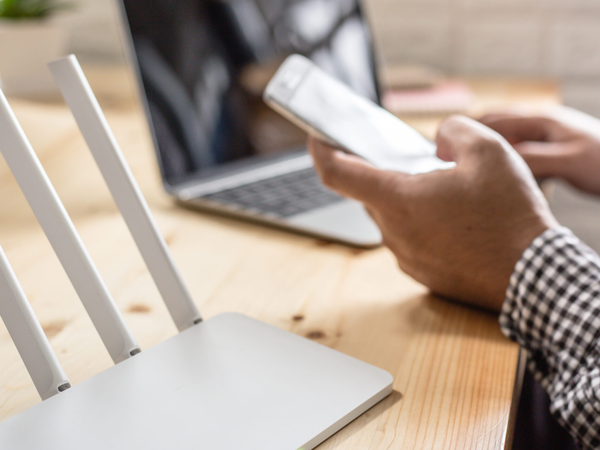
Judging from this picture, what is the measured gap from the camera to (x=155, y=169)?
0.83 m

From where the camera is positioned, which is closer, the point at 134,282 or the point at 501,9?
the point at 134,282

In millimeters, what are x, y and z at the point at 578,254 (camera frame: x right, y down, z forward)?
(188, 20, 466)

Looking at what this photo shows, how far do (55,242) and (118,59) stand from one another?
1112 mm

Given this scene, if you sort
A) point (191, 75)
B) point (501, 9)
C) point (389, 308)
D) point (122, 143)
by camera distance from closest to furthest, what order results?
point (389, 308) < point (191, 75) < point (122, 143) < point (501, 9)

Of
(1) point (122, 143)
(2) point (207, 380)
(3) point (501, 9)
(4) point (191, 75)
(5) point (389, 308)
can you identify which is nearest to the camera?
(2) point (207, 380)

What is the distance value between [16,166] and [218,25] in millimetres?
415

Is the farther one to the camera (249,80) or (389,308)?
(249,80)

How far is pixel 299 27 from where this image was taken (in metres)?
0.86

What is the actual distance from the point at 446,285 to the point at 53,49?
860 mm

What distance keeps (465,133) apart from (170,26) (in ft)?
1.16

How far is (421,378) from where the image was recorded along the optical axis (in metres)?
0.41

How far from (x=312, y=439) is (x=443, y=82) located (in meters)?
0.94

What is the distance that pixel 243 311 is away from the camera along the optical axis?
1.66ft

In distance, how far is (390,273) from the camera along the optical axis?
22.6 inches

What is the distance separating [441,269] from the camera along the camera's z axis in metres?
0.50

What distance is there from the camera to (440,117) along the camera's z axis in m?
1.02

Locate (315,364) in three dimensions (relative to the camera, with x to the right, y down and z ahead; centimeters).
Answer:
(1, 8, 41)

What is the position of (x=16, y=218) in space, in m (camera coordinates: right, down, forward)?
(-0.26, -0.01, 0.68)

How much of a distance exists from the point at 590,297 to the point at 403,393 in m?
0.15

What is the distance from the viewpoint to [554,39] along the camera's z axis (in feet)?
4.24

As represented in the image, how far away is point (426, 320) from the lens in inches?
19.4

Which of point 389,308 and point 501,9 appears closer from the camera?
point 389,308
